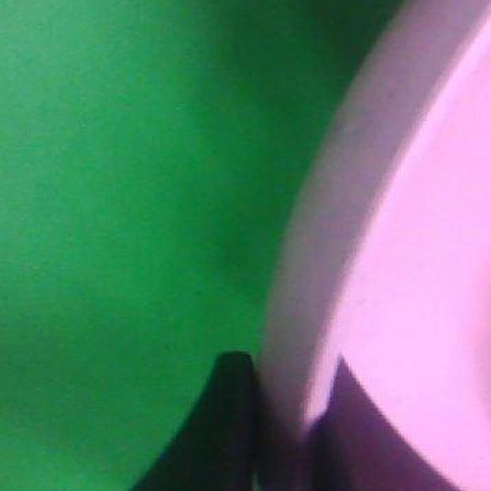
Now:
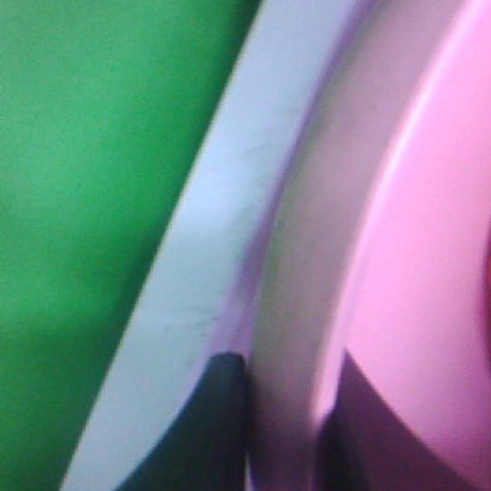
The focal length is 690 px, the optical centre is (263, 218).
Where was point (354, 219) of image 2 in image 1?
moved
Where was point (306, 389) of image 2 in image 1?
moved
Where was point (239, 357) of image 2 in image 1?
on the gripper
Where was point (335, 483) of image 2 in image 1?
on the gripper
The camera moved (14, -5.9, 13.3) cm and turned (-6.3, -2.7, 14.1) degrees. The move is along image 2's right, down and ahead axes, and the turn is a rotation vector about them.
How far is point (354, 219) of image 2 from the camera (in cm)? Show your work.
Match in image 1: it moved, so can't triangulate
Depth ≈ 8.6 cm
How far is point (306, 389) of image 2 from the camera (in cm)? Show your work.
Match in image 1: it moved, so can't triangulate
Depth ≈ 9.0 cm
